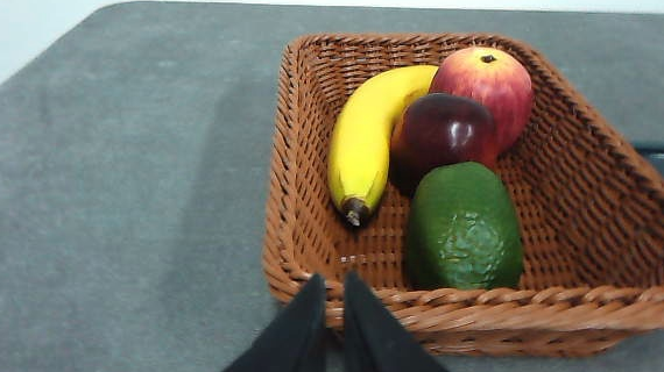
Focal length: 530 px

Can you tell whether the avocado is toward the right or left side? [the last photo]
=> right
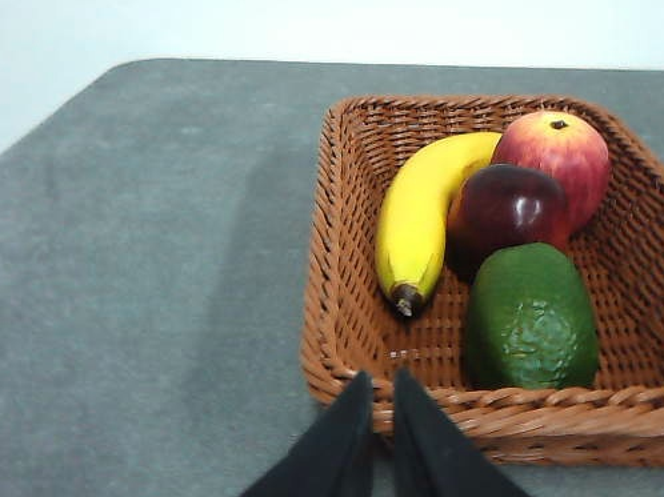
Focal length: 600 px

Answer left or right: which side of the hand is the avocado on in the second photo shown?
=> right
